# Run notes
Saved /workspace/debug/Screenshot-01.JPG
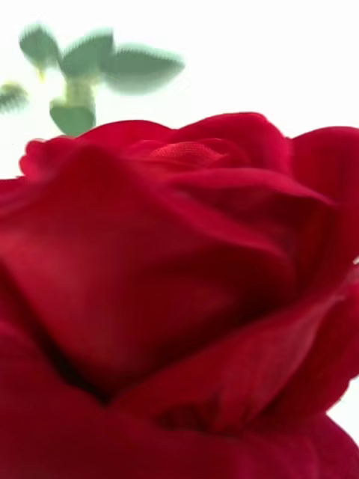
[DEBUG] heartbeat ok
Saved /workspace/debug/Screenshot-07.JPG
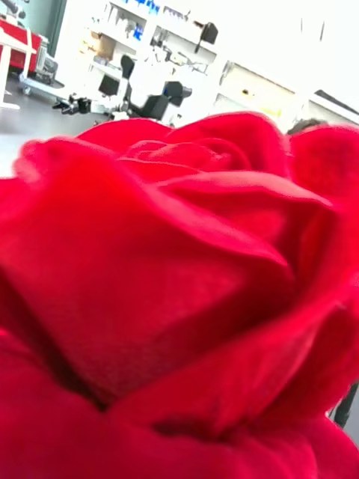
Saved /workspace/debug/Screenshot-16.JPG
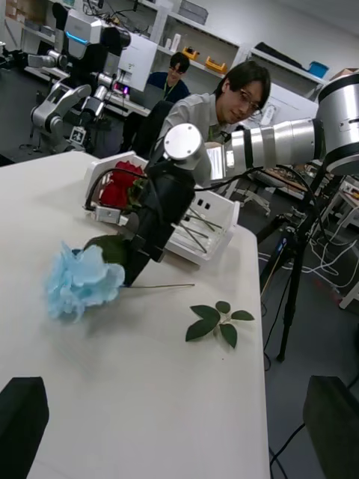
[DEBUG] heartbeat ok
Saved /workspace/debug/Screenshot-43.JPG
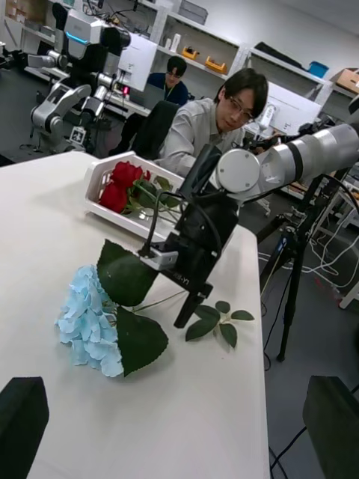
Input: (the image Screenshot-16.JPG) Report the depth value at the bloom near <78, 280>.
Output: 39.5 centimetres
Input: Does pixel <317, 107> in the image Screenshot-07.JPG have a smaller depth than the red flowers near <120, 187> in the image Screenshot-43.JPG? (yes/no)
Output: no
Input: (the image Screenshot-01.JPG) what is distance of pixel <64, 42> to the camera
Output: 21.7 centimetres
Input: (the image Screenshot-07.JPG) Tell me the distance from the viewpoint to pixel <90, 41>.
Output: 605.4 centimetres
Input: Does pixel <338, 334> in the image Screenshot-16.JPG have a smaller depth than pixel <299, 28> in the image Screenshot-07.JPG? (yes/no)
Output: yes
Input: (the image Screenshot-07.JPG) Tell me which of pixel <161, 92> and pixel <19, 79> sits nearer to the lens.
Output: pixel <161, 92>
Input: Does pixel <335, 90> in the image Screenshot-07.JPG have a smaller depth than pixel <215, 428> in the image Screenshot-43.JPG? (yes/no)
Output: no
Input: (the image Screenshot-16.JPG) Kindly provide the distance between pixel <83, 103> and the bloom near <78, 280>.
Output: 214.3 centimetres
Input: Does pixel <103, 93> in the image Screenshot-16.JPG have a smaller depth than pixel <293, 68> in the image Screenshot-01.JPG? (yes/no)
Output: no
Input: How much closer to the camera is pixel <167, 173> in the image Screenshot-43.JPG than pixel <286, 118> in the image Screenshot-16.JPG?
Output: 163.0 centimetres
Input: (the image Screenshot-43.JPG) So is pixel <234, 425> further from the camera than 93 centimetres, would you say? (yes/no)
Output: no
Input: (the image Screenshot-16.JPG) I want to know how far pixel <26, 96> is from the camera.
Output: 450.0 centimetres
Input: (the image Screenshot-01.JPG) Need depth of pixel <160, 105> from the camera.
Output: 23.0 centimetres
